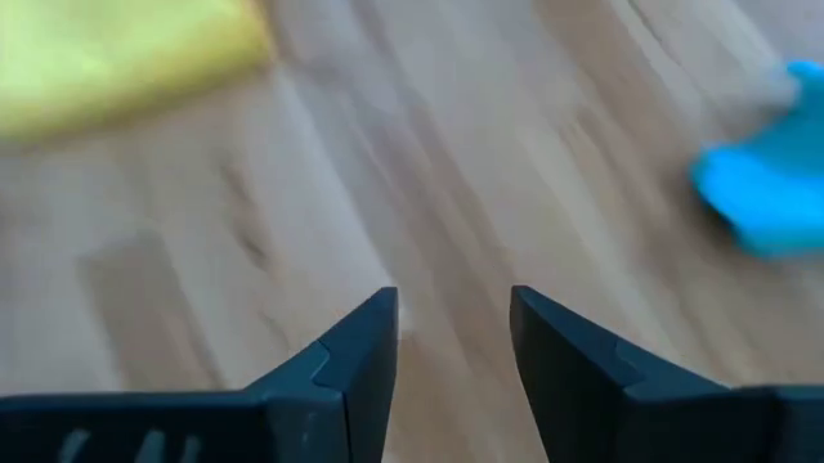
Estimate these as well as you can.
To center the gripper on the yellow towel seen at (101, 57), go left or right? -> Left
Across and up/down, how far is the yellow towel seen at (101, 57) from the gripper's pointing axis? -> Left by 15.9cm / up by 6.5cm
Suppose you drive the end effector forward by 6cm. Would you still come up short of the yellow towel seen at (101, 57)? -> Yep
